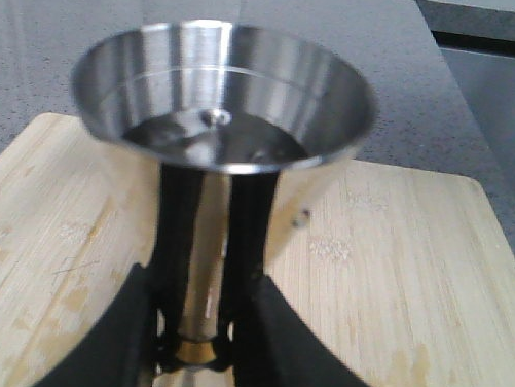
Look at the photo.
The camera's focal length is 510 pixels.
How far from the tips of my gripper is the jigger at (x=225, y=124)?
The gap is 42 mm.
